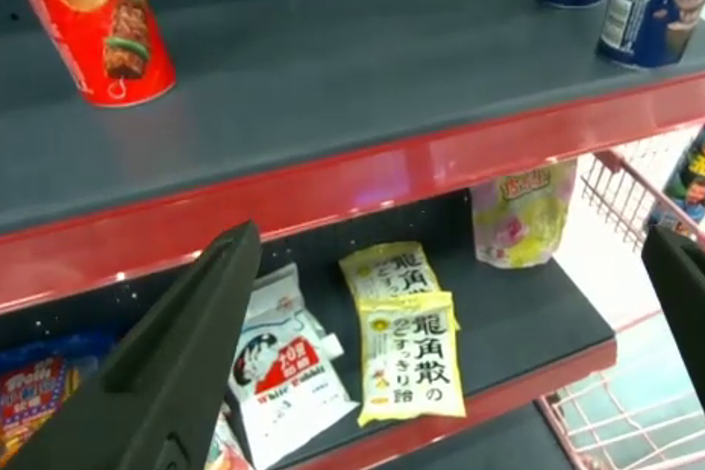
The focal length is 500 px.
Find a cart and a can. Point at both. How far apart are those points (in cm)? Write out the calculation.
Cart: at (636, 441), depth ~ 109.9 cm
Can: at (652, 18), depth ~ 35.4 cm
Gap across the image ~ 64.8 cm
Depth gap = 109.9 - 35.4 = 74.5 cm
Straight-line distance = sqrt(gap across the image**2 + depth gap**2) = sqrt(64.8**2 + 74.5**2) = 98.7 cm
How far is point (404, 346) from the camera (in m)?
0.67
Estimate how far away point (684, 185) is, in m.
0.64
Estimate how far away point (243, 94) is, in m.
0.35
